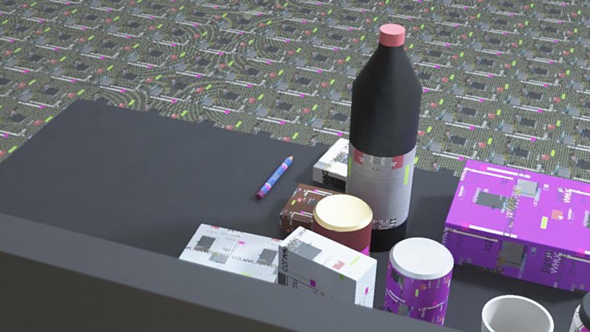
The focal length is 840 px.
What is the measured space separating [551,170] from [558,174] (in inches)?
1.16

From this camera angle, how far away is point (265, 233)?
117.9 cm

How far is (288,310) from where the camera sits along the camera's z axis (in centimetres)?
29.3

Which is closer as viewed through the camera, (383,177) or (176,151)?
(383,177)

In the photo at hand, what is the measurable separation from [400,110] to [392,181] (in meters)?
0.106

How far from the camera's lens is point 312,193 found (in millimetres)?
1212

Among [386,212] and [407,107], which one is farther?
[386,212]

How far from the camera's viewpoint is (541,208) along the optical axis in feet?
3.712

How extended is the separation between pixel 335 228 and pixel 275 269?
0.107 m

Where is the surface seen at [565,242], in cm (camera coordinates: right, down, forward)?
(34.4, 9.8, 107.1)

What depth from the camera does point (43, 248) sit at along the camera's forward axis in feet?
1.046

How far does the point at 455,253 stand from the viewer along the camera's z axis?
112.3 cm

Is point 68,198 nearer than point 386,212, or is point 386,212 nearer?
point 386,212

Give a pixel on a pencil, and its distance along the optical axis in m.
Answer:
[273, 178], 1.274 m

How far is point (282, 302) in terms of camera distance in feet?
0.973

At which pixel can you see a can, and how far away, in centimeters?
(419, 280), 94.7 centimeters

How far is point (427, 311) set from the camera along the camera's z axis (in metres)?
0.974

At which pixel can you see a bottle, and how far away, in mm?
(384, 138), 1047 mm

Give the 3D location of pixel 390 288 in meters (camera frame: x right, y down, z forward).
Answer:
(0.111, 0.144, 0.985)

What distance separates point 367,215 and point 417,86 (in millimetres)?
170
